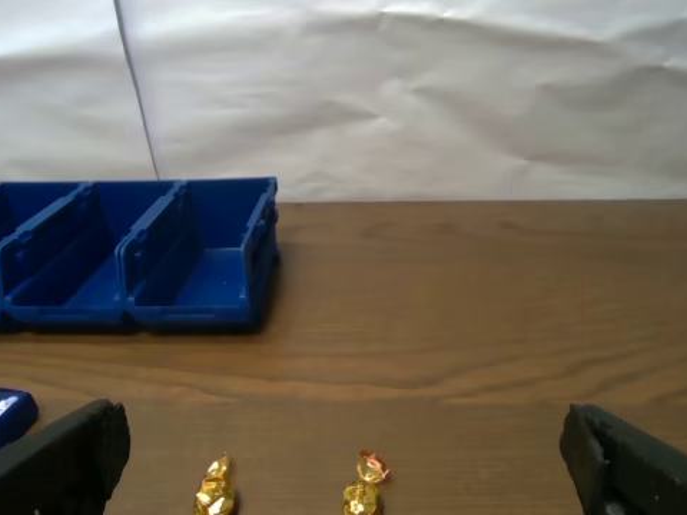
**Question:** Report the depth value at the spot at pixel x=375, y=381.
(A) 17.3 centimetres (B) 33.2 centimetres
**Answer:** B

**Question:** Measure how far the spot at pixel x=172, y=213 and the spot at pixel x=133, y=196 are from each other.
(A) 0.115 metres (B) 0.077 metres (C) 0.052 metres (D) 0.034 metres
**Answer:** B

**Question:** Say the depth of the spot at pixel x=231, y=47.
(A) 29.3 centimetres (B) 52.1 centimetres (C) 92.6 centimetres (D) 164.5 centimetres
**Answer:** B

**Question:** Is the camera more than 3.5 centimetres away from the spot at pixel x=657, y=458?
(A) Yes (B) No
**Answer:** A

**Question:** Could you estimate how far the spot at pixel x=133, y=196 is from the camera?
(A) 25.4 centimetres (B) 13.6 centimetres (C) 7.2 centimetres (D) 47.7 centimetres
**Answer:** D

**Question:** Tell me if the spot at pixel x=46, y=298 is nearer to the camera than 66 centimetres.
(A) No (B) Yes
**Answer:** B

